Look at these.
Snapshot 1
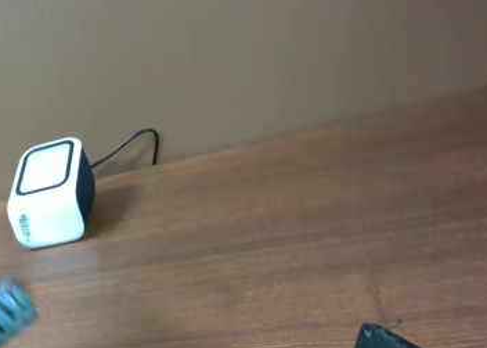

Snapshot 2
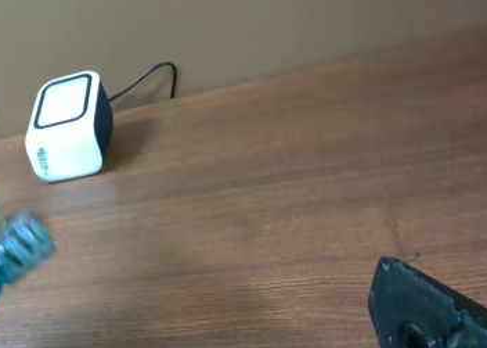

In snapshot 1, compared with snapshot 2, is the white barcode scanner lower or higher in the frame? lower
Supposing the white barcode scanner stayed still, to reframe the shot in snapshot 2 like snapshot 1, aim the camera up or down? up
